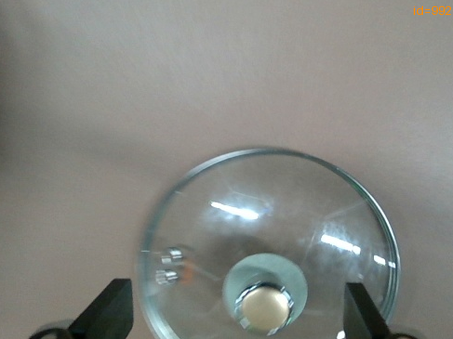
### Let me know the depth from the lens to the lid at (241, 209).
The depth is 33.1 cm.

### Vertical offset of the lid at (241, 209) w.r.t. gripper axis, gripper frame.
You need 0.7 cm up.

